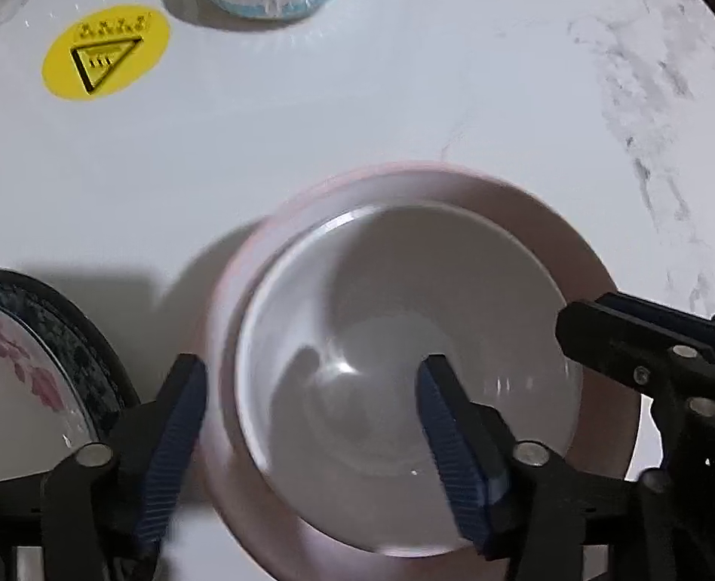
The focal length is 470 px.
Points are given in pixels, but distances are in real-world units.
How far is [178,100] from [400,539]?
0.26 m

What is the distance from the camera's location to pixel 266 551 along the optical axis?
115 millimetres

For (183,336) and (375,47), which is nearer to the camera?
(183,336)

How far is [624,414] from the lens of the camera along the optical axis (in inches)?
5.37

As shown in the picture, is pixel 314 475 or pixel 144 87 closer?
pixel 314 475

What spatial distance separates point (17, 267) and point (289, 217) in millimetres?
174

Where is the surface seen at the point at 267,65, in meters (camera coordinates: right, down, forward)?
(-0.055, -0.141, 0.262)

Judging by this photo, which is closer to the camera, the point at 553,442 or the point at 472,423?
the point at 472,423

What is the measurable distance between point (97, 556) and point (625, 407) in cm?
15.4

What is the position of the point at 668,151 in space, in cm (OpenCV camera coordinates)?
(24.4, -9.9, 28.9)

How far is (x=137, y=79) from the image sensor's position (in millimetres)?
248

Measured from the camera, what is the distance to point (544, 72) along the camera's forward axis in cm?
29.2

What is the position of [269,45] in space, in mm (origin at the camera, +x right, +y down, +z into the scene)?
(-55, -159, 268)

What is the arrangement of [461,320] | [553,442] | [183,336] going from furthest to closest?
[183,336] > [461,320] > [553,442]

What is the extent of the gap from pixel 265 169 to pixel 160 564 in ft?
0.68

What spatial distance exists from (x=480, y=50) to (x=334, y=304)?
0.23m

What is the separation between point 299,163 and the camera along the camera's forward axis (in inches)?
9.56

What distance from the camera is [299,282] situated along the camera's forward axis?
150mm

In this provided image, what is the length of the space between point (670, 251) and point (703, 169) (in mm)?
104

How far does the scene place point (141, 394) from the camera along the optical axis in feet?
0.64

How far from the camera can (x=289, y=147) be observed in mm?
245

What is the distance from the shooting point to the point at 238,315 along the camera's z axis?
0.451 ft

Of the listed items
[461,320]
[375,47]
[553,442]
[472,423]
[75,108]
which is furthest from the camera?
[375,47]
